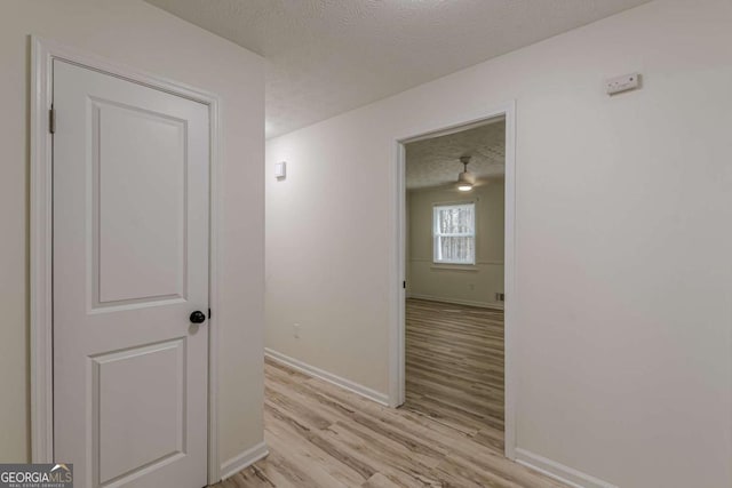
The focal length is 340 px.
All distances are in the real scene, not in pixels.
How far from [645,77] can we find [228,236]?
7.62 feet

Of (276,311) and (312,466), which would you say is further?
(276,311)

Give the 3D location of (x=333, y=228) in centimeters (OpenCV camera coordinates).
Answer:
(-31, -15, 318)

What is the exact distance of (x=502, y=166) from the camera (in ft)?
17.4

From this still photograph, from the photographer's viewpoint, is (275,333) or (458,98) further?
(275,333)

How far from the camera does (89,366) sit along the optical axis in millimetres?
1496

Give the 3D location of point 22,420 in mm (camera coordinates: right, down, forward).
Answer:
(-1347, 690, 1332)

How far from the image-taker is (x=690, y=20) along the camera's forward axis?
1555mm

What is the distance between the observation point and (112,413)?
1.56 meters

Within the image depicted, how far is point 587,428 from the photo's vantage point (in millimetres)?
1830

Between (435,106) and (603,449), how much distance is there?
2314 millimetres

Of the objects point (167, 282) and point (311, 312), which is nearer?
point (167, 282)

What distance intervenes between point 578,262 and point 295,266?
256cm

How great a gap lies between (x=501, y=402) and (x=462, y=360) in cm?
104

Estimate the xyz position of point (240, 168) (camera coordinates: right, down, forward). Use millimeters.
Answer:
(-753, -454, 2043)

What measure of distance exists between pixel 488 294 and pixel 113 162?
258 inches

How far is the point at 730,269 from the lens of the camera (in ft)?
4.82

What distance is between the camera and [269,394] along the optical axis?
293 cm

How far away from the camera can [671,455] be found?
159cm

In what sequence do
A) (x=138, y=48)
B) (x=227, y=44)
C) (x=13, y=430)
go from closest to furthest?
(x=13, y=430), (x=138, y=48), (x=227, y=44)

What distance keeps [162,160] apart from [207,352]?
1.04 meters

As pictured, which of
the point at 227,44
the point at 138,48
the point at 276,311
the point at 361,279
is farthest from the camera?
the point at 276,311

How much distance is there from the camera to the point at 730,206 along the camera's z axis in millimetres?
1465
